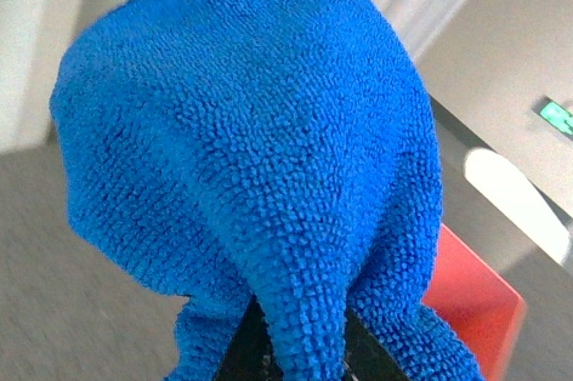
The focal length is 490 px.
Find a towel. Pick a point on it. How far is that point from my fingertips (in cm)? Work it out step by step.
Where the fingertips would meet: pixel (288, 301), depth ~ 10.2 cm
Towel: pixel (247, 143), depth ~ 9.3 cm
Ahead = object depth - fingertip depth = 9.3 - 10.2 = -0.9 cm
Right of the fingertips ~ -0.9 cm
Down from the fingertips ~ -3.2 cm
Total distance = sqrt(ahead**2 + right**2 + down**2) = sqrt((-0.9)**2 + (-0.9)**2 + (-3.2)**2) = 3.4 cm
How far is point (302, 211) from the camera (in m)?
0.083
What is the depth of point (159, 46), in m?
0.123
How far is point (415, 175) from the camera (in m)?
0.122
